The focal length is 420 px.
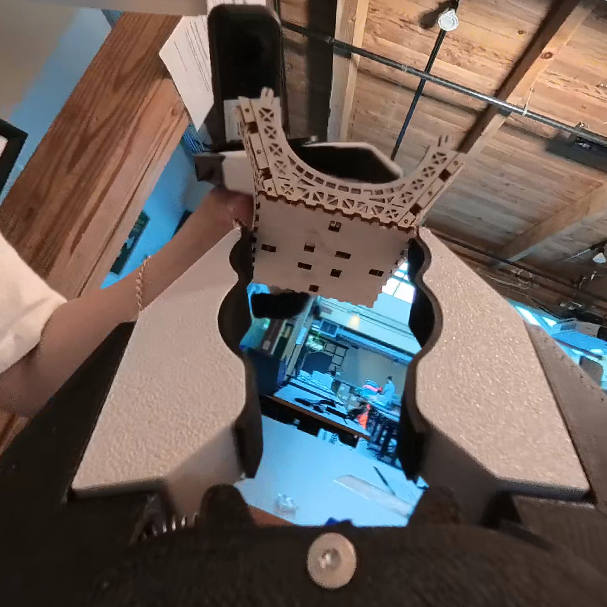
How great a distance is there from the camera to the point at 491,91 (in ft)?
9.948

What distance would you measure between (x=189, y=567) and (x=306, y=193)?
0.089m

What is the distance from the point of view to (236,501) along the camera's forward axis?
2.46 inches

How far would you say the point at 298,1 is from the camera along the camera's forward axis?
116.40 inches

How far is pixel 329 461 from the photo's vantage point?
5.008 feet

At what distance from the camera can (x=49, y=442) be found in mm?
72

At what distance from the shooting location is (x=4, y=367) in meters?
0.361

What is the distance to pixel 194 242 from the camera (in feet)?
0.980

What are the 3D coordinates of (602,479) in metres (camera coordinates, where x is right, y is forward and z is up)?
(0.044, 0.062, -0.025)

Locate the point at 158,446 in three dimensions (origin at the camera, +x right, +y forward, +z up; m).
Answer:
(-0.022, 0.070, -0.022)

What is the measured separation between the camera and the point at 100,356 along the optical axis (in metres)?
0.086

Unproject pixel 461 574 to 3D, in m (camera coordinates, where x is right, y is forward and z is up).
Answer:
(0.018, 0.050, -0.031)

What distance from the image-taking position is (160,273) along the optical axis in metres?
0.331
